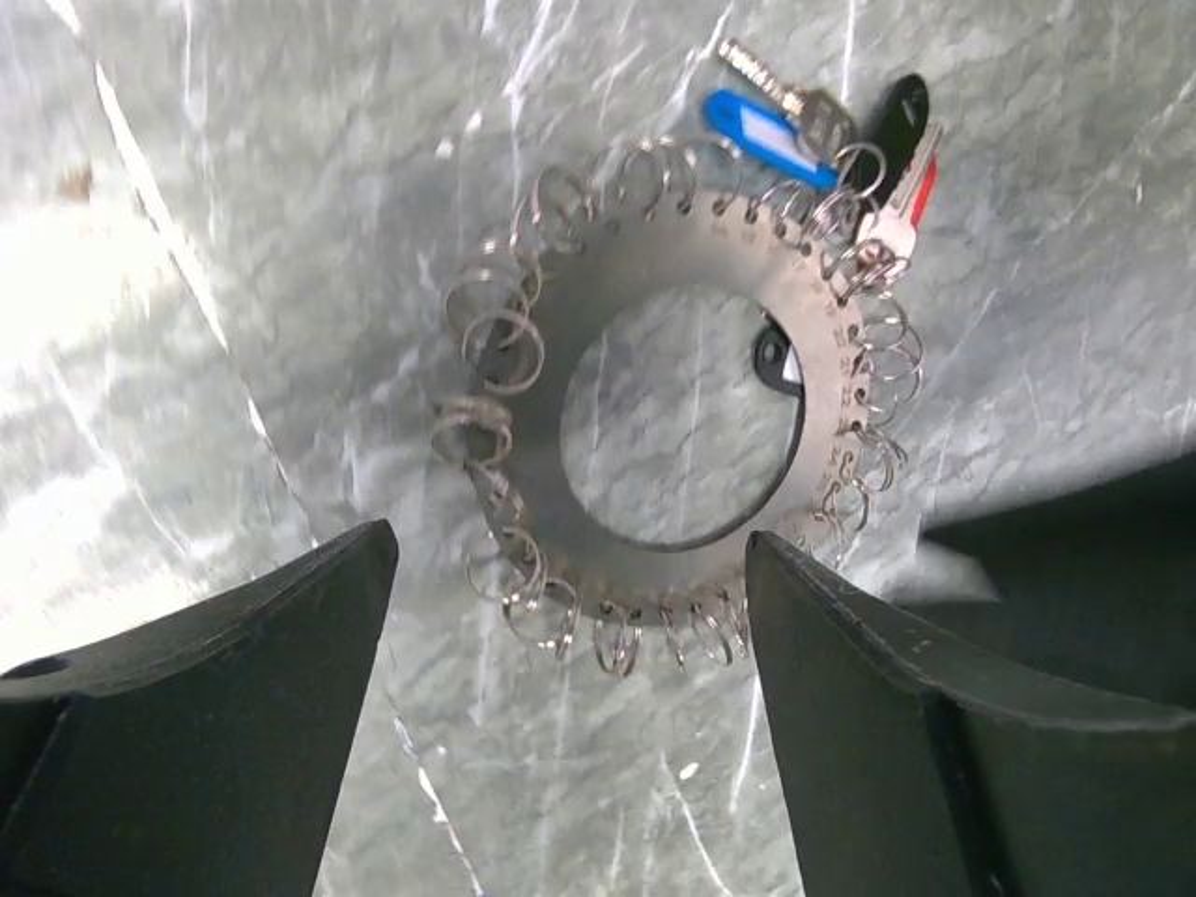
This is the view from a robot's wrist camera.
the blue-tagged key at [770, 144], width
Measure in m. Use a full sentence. The estimated width of the blue-tagged key at [770, 144] is 0.017 m.
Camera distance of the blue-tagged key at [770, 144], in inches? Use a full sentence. Relative to the camera, the blue-tagged key at [770, 144] sits at a depth of 8.7 in.
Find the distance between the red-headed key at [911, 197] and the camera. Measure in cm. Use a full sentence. From the viewpoint of this photo, the red-headed key at [911, 197] is 24.4 cm away.
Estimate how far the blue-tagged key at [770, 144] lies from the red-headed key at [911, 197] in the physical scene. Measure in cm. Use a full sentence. The distance separating the red-headed key at [911, 197] and the blue-tagged key at [770, 144] is roughly 5.8 cm.
